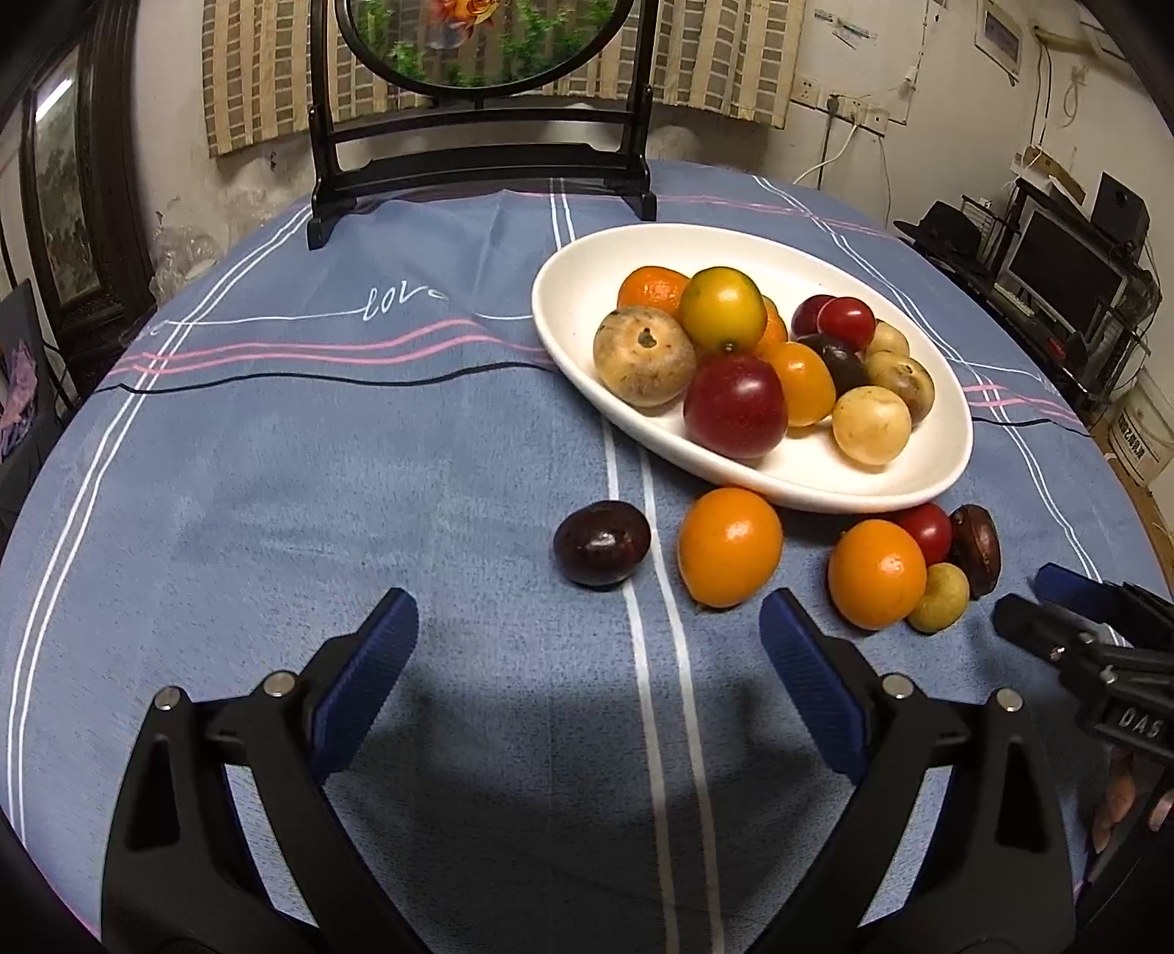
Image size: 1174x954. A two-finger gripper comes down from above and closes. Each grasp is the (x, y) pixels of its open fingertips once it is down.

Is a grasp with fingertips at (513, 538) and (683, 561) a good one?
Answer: No

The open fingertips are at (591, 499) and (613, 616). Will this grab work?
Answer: Yes

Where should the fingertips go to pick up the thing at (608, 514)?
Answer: [[591, 498], [606, 619]]

